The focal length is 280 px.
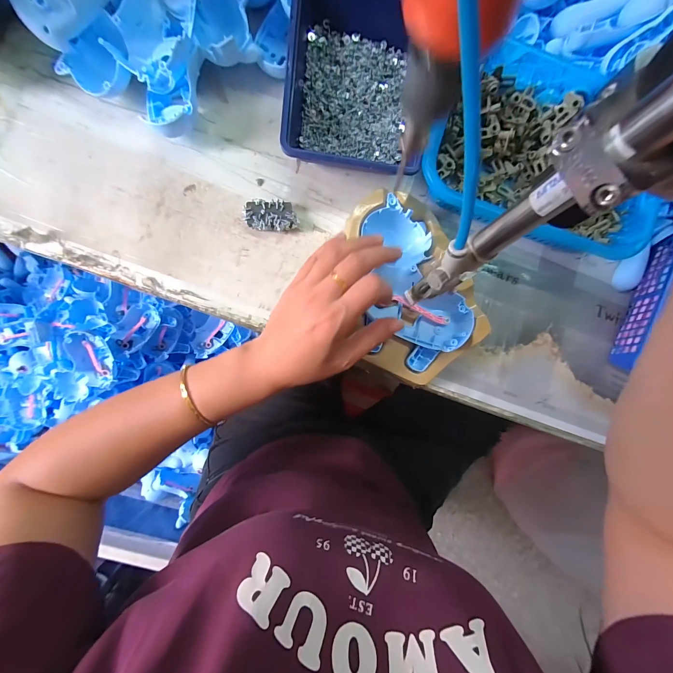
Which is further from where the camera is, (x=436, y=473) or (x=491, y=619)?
(x=436, y=473)

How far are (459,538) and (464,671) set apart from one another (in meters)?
1.125

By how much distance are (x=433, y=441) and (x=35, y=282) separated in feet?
3.280

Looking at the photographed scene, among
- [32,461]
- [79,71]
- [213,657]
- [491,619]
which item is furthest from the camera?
[79,71]

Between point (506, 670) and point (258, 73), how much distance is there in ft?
1.815

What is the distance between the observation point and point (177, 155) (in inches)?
12.48

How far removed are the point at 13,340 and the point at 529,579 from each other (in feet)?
5.635

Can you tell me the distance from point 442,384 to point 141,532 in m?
0.712

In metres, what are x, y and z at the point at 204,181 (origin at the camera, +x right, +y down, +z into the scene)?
(-0.149, -0.174, 0.320)

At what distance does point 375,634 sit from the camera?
0.164 metres

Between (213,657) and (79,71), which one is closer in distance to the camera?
(213,657)

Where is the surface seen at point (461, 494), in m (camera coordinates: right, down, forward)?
(0.464, 0.587, 1.056)

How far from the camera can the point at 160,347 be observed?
0.649 metres

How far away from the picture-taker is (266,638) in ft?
0.466

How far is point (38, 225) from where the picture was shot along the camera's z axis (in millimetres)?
299

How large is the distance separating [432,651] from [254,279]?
0.328m

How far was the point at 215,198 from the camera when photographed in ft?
1.057

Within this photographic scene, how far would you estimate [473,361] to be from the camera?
33.9 cm

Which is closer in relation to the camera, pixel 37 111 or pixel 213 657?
pixel 213 657

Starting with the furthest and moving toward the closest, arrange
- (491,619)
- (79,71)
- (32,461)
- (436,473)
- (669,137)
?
(436,473), (79,71), (32,461), (491,619), (669,137)

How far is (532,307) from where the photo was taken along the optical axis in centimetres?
34.9

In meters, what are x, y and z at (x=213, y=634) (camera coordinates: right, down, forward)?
(-0.061, 0.147, 0.141)

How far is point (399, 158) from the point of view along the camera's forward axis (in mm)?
318
